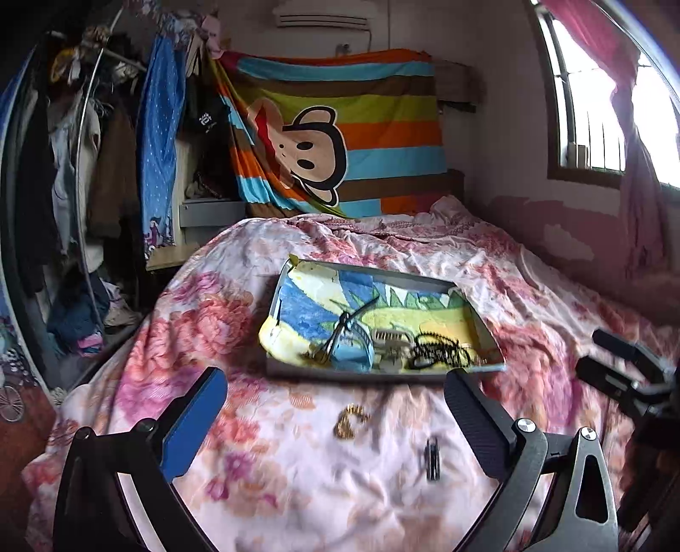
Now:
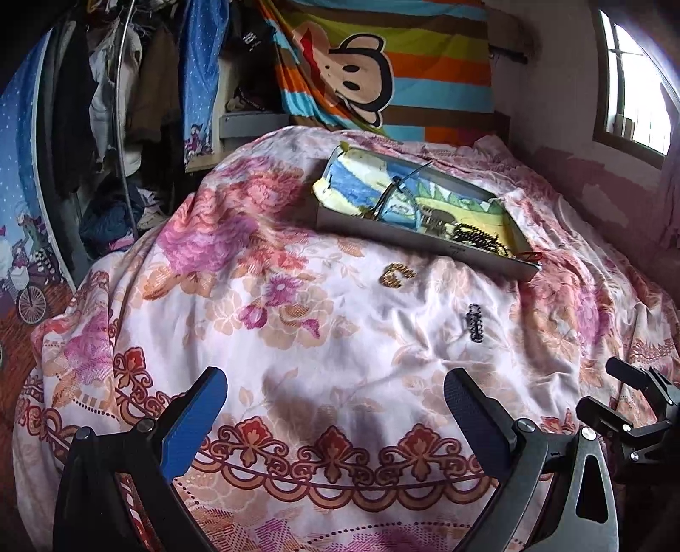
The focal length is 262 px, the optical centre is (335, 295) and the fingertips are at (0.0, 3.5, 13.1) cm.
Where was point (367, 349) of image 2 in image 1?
[322, 515]
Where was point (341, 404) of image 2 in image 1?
out of view
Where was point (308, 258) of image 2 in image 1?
[260, 423]
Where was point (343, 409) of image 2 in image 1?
out of view
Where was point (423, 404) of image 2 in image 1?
out of view
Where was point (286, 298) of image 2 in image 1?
[243, 475]
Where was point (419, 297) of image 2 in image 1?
[373, 448]
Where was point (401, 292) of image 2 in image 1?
[354, 446]
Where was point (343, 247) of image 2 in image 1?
[295, 400]
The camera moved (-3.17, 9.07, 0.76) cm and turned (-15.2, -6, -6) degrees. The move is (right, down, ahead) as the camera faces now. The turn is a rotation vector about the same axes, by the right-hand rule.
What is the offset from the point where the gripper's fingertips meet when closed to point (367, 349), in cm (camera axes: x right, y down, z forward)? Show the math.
Same point in image 1: (322, 515)
Lens distortion: too large to triangulate
Depth by eye ≈ 19.4 cm
Right of the camera = (x - centre x) · depth / focal length = (367 - 335) · 19.4 / 262 = 2.4 cm
Down from the camera = (y - centre y) · depth / focal length = (349 - 295) · 19.4 / 262 = 4.0 cm
Offset = (right, down, depth) - fingertips = (2.4, 4.0, 19.4) - (0.0, 3.5, 13.1) = (2.4, 0.5, 6.3) cm
Would closing now pinch that exact spot? no
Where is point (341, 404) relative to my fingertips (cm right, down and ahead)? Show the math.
Same point in image 1: out of view, so can't triangulate
Depth by eye ≈ 15.7 cm
Right of the camera ≈ 0.4 cm
Down from the camera ≈ 6.9 cm
Offset = (right, down, depth) - fingertips = (0.4, 6.9, 15.7) - (0.0, 3.5, 13.1) = (0.4, 3.4, 2.6) cm
Would closing now pinch that exact spot? no
